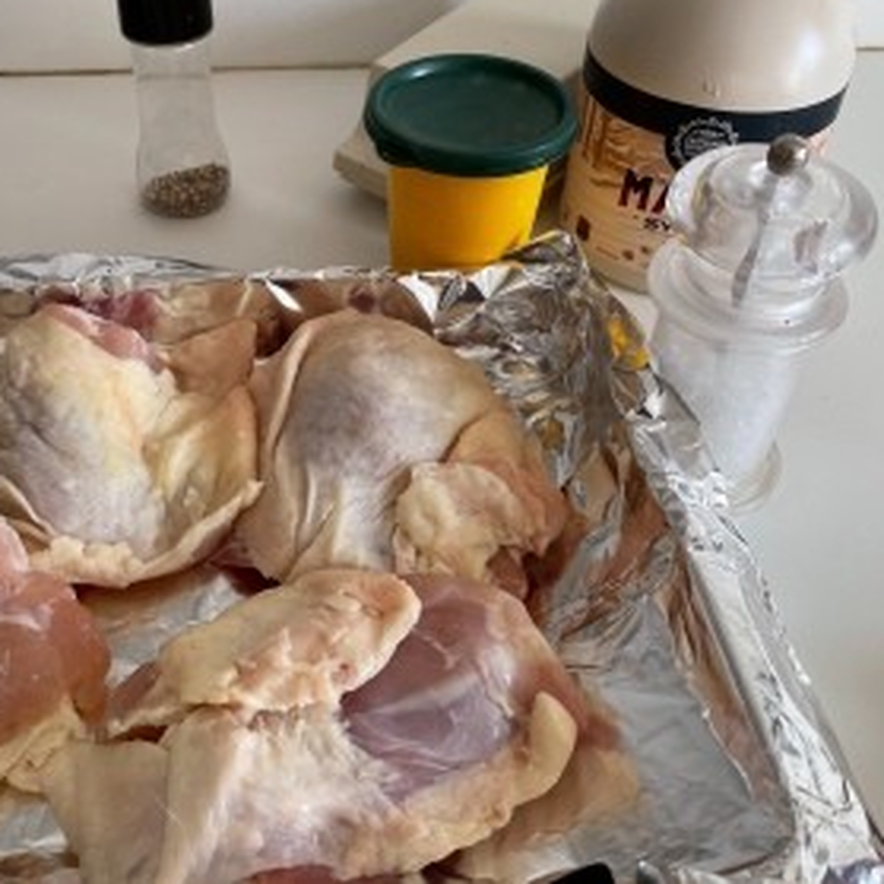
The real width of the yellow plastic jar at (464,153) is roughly 97 mm.
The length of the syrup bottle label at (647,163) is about 132 mm.
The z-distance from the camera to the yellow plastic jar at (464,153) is 813 mm.
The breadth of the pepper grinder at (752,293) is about 78 mm.
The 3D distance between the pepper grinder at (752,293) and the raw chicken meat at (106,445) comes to 263 mm.
